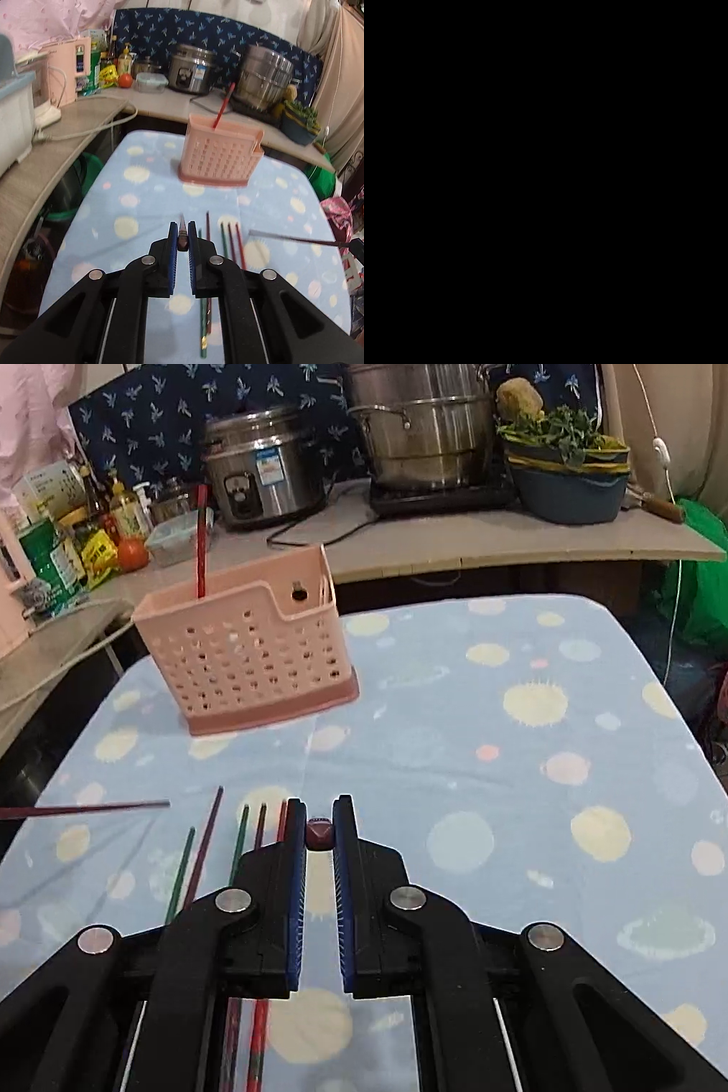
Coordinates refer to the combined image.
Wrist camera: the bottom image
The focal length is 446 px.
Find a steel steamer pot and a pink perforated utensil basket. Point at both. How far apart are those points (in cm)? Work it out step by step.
Steel steamer pot: pixel (419, 415), depth ~ 63.2 cm
Pink perforated utensil basket: pixel (250, 663), depth ~ 41.0 cm
Offset across the image ~ 51.2 cm
Depth offset = 63.2 - 41.0 = 22.2 cm
Distance = sqrt(offset across the image**2 + depth offset**2) = sqrt(51.2**2 + 22.2**2) = 55.8 cm
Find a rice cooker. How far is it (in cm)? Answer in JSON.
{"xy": [258, 468], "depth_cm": 81.2}
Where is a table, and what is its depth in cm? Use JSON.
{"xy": [532, 795], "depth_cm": 30.0}
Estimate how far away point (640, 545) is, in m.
0.537
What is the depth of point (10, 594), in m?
0.665
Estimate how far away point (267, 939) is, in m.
0.068
